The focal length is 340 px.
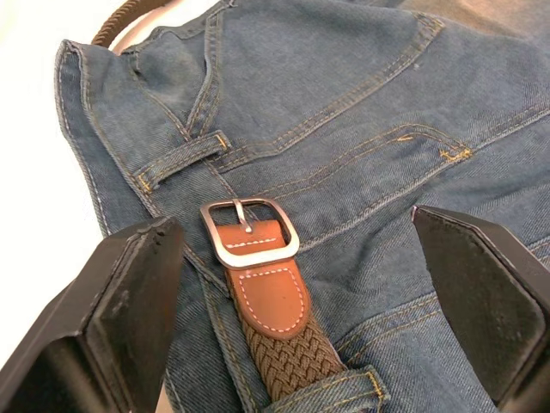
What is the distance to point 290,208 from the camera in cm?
18.7

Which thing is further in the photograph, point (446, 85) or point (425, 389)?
point (446, 85)

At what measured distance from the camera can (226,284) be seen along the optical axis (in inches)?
6.20

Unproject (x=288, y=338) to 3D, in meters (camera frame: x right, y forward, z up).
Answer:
(0.006, 0.139, -0.055)

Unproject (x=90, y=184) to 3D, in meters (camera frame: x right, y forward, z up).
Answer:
(-0.099, 0.182, 0.011)

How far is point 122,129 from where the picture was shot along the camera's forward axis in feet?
0.670

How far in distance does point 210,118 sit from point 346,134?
87 millimetres

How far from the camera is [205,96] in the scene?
0.728ft

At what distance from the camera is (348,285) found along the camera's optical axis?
169mm

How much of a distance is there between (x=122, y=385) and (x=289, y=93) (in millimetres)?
212

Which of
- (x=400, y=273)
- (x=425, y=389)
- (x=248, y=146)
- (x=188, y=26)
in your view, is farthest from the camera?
(x=188, y=26)

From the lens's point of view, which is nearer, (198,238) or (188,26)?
(198,238)

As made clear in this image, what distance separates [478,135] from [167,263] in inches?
8.27

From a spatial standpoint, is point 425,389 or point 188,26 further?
point 188,26

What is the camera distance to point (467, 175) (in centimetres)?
19.9

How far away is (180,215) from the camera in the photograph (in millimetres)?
179

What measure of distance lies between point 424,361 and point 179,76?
0.725 ft

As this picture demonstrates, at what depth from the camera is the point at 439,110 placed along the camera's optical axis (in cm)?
22.6

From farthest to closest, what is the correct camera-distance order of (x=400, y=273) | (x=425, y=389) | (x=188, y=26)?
(x=188, y=26)
(x=400, y=273)
(x=425, y=389)

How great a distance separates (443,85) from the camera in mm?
238

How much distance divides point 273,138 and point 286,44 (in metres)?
0.096

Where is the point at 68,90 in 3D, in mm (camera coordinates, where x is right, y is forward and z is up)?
(-125, 203, 69)

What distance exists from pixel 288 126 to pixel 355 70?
73 mm
